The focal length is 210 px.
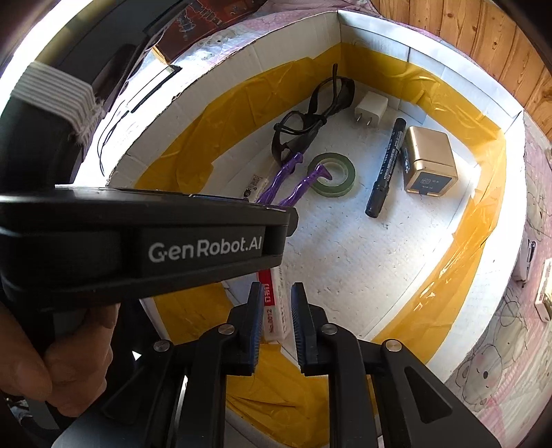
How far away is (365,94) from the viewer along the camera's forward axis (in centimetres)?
20.2

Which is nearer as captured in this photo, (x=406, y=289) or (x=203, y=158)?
(x=406, y=289)

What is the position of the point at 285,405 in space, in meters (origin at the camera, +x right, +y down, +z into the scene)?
(0.006, 0.100, 0.093)

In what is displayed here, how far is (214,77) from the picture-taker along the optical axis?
0.131 m

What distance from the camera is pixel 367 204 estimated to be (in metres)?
0.185

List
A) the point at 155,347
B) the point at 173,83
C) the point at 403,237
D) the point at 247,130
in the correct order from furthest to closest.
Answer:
the point at 173,83
the point at 247,130
the point at 403,237
the point at 155,347

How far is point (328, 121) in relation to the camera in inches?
8.80

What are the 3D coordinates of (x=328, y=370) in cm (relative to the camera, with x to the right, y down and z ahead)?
(1.9, 5.0, 6.4)

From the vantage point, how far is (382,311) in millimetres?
163

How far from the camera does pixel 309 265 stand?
191mm

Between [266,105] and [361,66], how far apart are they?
13.8 centimetres

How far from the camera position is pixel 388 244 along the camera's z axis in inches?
6.97

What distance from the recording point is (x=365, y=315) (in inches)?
6.56

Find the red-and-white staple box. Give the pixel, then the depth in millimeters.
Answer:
(273,303), 153 millimeters

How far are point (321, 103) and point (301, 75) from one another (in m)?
0.039

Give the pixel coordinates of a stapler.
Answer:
(526, 255)

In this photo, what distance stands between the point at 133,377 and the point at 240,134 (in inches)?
8.47

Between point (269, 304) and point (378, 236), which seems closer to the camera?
point (269, 304)

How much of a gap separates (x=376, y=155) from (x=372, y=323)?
0.169 meters
